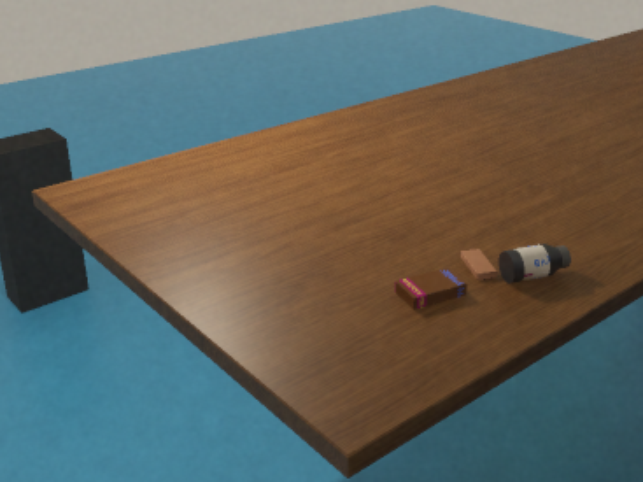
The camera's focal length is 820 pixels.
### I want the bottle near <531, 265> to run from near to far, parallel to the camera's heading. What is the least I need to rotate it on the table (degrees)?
74°

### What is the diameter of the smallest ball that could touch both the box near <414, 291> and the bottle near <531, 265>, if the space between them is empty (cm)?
6.5 cm

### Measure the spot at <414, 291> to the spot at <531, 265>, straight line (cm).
16.3 cm

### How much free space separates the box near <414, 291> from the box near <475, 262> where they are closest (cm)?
3.4 cm

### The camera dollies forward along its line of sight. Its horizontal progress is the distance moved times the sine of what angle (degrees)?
62°

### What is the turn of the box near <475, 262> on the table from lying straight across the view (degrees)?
79°

